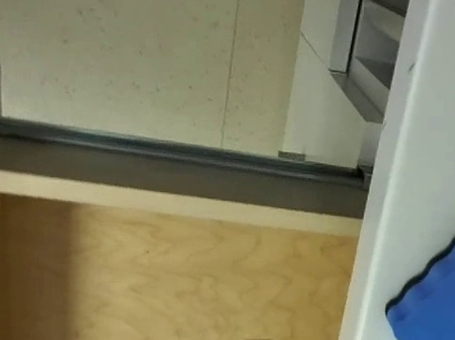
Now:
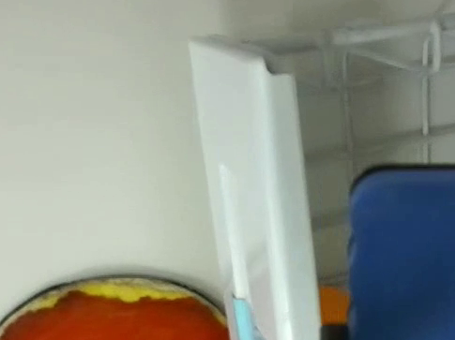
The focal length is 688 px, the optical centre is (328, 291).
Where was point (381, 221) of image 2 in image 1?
moved
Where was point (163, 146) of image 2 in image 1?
out of view
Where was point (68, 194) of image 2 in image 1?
out of view
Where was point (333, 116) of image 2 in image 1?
out of view
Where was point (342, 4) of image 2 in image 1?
out of view
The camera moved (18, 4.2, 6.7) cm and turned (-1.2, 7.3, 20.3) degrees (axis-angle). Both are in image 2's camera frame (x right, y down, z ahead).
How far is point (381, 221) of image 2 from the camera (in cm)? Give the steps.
In image 1: it moved, so can't triangulate
Estimated depth ≈ 14.3 cm
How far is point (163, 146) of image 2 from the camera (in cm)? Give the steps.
In image 1: out of view, so can't triangulate
Estimated depth ≈ 32.2 cm
